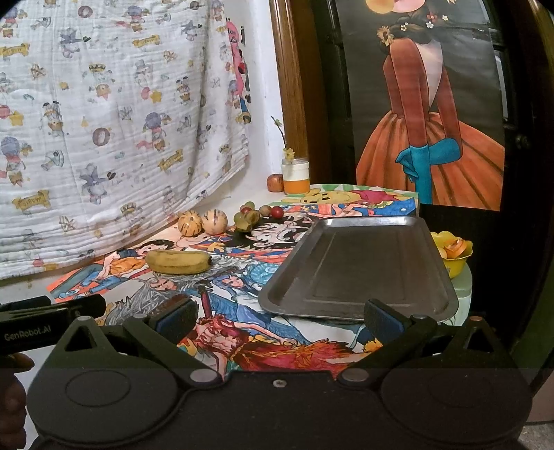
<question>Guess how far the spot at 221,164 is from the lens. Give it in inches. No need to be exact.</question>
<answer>25 in</answer>
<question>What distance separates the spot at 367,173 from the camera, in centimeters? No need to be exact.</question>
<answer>93 cm</answer>
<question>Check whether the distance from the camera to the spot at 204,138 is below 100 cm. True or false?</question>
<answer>true</answer>
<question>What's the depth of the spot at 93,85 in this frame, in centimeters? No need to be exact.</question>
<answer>32 cm</answer>
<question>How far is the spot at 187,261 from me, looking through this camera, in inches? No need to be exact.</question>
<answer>14 in</answer>
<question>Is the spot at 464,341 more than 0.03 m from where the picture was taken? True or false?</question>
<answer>true</answer>
